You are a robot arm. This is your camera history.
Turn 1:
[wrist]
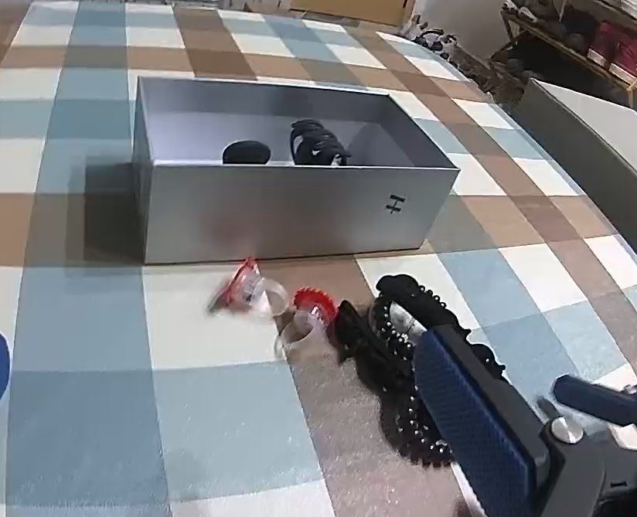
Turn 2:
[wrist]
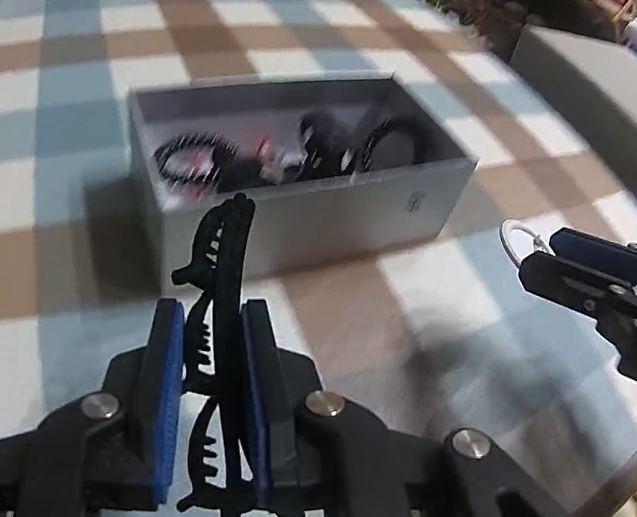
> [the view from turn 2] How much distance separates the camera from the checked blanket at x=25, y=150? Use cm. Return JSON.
{"value_cm": 26.9}
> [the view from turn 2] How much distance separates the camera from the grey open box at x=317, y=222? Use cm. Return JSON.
{"value_cm": 23.7}
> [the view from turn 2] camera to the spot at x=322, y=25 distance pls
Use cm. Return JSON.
{"value_cm": 49.1}
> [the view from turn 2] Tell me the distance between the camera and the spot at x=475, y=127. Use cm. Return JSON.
{"value_cm": 42.0}
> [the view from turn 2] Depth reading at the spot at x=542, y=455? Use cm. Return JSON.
{"value_cm": 22.5}
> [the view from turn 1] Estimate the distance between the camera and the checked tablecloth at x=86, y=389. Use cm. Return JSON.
{"value_cm": 18.0}
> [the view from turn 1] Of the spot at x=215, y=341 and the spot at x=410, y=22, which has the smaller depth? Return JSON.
{"value": "spot at x=215, y=341"}
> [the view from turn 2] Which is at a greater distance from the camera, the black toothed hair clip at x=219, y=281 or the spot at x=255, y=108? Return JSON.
{"value": "spot at x=255, y=108"}
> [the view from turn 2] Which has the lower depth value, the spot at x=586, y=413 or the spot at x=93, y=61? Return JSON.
{"value": "spot at x=586, y=413"}
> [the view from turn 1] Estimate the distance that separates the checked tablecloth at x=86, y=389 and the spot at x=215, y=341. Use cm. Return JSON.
{"value_cm": 6.5}
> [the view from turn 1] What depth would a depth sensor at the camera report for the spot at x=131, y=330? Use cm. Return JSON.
{"value_cm": 20.9}
